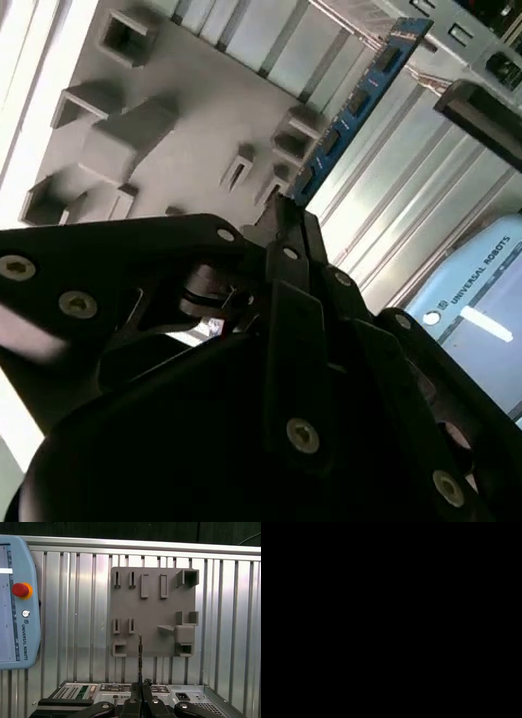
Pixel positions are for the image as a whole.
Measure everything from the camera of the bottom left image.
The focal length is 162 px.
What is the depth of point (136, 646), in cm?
39.5
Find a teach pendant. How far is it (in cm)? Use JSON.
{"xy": [16, 603], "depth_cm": 35.2}
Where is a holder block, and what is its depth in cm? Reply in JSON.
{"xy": [155, 608], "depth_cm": 39.2}
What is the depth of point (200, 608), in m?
0.403
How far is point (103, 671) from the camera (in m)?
0.401
